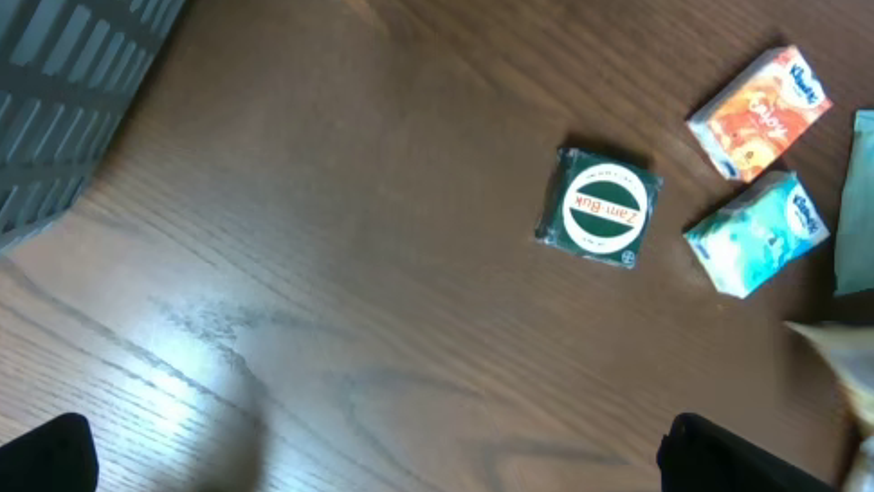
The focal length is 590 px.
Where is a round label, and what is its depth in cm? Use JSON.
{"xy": [608, 199], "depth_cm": 36.3}
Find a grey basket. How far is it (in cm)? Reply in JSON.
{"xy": [11, 42], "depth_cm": 17.3}
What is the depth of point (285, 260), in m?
0.377
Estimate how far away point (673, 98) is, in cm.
38.5
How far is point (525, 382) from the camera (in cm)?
40.1
